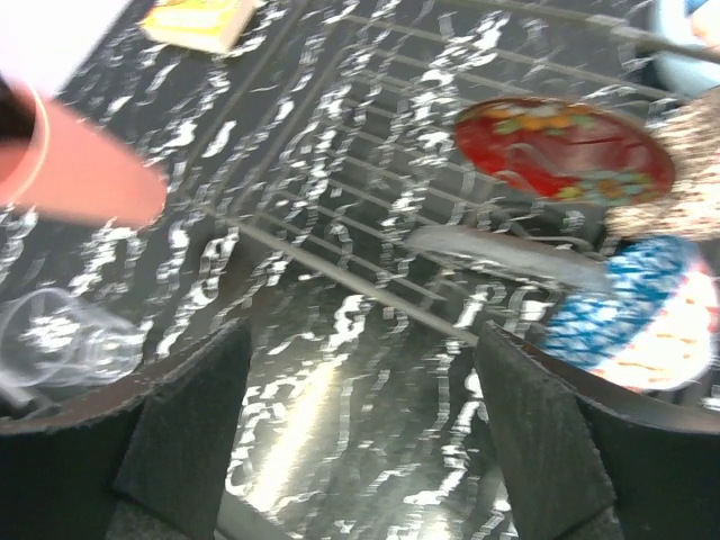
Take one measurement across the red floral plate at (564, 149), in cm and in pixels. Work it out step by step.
Actual size ≈ 14.8 cm
Opposite edges: (455, 138), (674, 163)
Size in the image = √((674 − 455)² + (163 − 138)²) = 220 px
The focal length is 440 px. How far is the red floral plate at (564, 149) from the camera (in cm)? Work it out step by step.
Depth = focal length × actual size / size in the image = 440 × 14.8 / 220 = 29.6 cm
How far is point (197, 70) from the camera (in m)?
0.563
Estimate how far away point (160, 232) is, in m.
0.489
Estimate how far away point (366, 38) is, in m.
0.518
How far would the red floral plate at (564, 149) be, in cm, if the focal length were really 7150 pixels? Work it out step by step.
Depth = focal length × actual size / size in the image = 7150 × 14.8 / 220 = 481.0 cm
